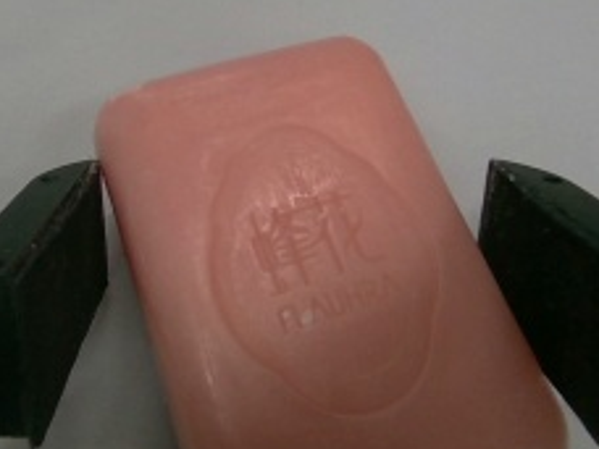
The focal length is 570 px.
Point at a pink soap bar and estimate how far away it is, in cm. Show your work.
Pixel: (345, 358)
Endpoints: (154, 334), (473, 245)
Apparent size = √((473 − 154)² + (334 − 245)²) = 331 px
Actual size ≈ 4.8 cm
Distance from the camera = focal length × actual size ÷ apparent size = 570 × 4.8 ÷ 331 = 8.3 cm
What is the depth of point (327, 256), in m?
0.08
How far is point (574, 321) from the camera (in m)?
0.07
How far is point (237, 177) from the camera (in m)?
0.09
